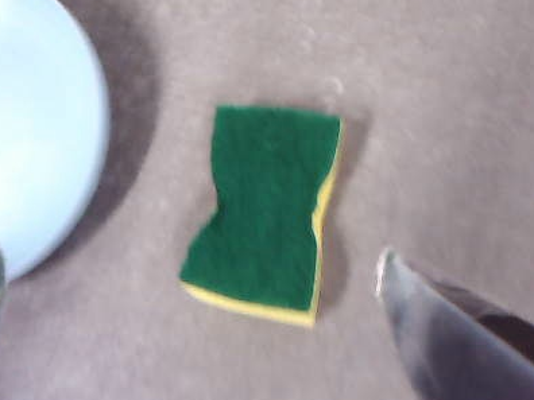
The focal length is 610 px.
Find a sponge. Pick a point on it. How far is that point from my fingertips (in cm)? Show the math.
Where the fingertips would meet: at (194, 266), depth ≈ 13.4 cm
Sponge: at (255, 261), depth ≈ 29.1 cm
Ahead = object depth − fingertip depth = 29.1 − 13.4 = 15.7 cm
Right of the fingertips ≈ 2.9 cm
Down from the fingertips ≈ 2.8 cm
Distance = √(ahead² + right² + down²) = √(15.7² + 2.9² + 2.8²) = 16.2 cm
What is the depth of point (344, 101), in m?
0.339
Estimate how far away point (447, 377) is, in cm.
8.5
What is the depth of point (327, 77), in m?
0.347
